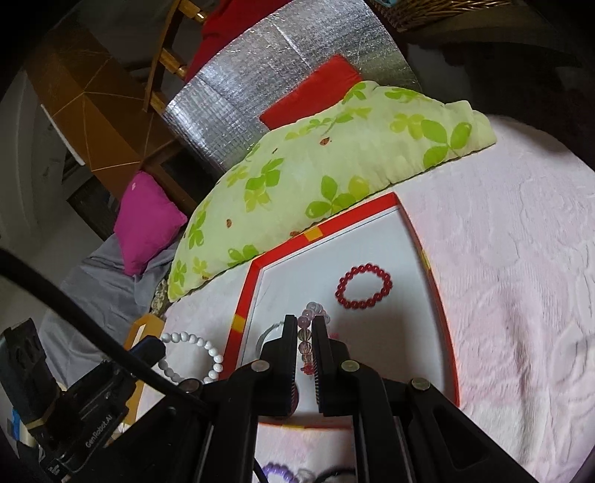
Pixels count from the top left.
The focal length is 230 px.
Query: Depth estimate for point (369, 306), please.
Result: Close to 22.8 centimeters.
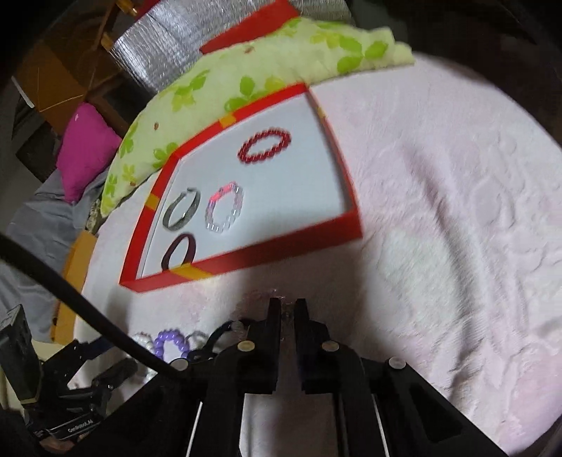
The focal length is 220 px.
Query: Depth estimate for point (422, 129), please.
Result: Close to 16.5 centimeters.
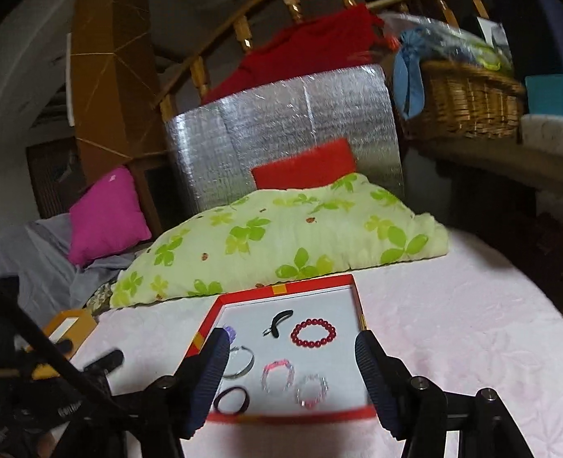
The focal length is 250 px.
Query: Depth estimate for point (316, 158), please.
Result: Close to 96.1 centimeters.
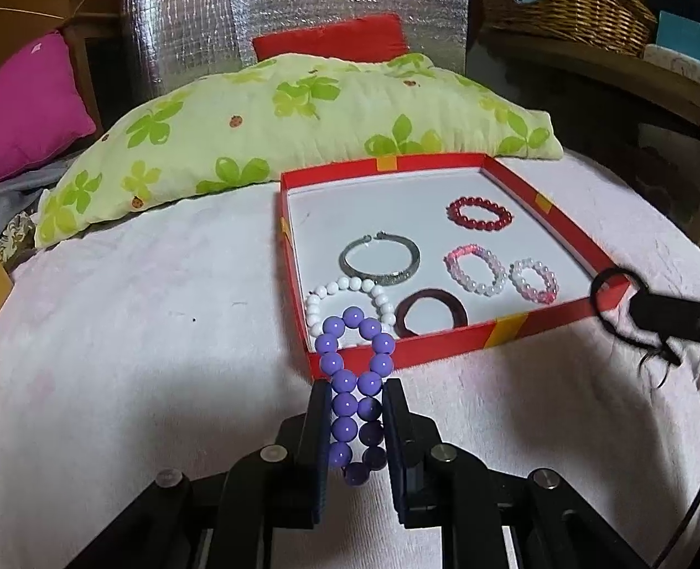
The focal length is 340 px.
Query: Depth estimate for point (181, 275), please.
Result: Close to 28.9 centimeters.
